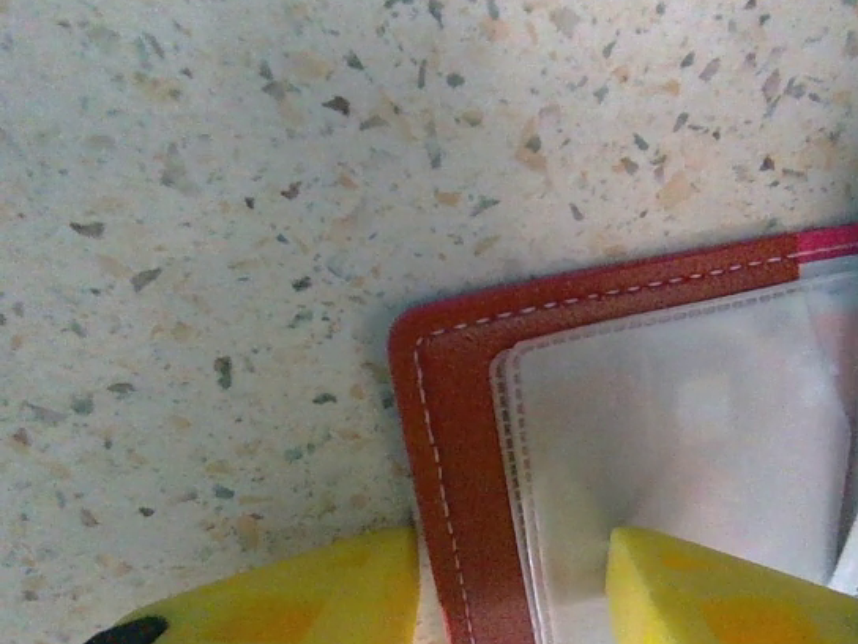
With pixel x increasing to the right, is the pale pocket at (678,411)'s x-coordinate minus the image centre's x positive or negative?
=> positive
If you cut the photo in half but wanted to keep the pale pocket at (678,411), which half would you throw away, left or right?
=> left
